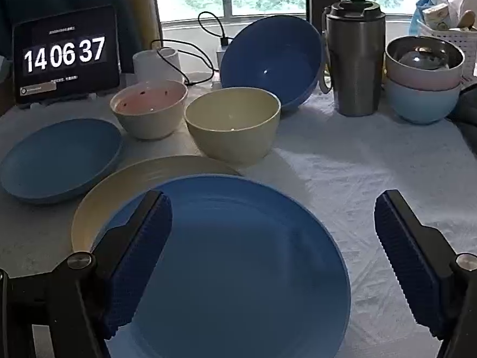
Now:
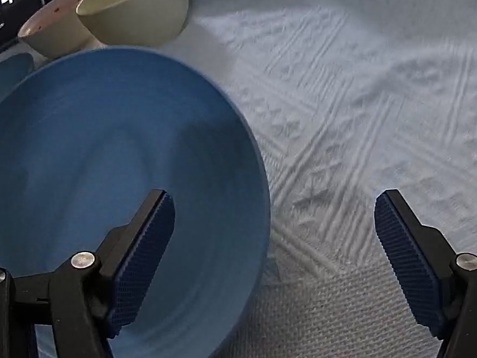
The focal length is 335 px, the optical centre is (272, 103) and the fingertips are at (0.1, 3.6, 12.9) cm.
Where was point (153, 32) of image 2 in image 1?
[248, 155]
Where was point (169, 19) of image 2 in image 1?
[261, 149]
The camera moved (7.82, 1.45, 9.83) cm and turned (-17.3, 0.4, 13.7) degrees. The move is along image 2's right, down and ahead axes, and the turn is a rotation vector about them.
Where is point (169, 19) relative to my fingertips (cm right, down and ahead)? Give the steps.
Match in image 1: (261, 149)
Lens distortion: too large to triangulate
Estimated depth ≈ 29.1 cm
Right of the camera ≈ -9.5 cm
Down from the camera ≈ -7.7 cm
Offset = (right, down, depth) - fingertips = (-9.5, -7.7, 29.1) - (0.1, 3.6, 12.9) = (-9.6, -11.3, 16.2) cm
If I closed now, would that point be between the fingertips? no
